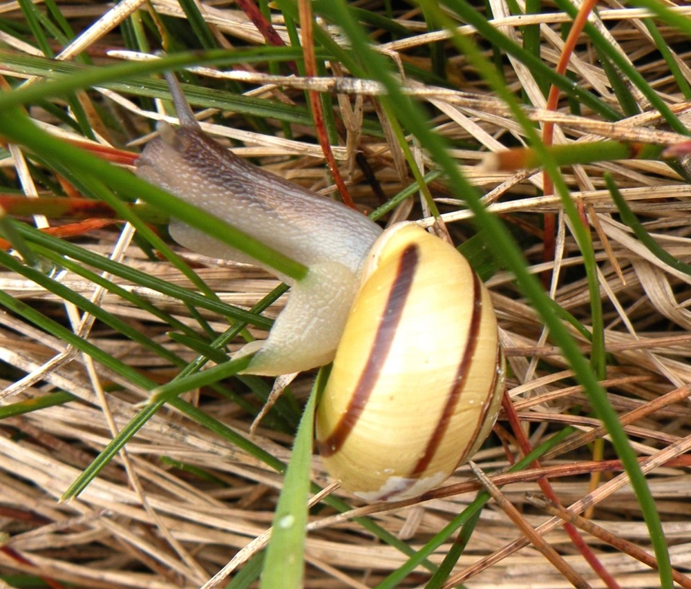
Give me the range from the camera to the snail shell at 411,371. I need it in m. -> 0.066 metres
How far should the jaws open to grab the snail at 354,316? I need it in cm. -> 1.6 centimetres
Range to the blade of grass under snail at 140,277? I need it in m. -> 0.073 metres
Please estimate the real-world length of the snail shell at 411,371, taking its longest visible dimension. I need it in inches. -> 0.7 inches
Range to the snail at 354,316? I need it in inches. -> 2.8 inches
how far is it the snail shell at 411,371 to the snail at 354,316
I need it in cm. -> 0.7 centimetres
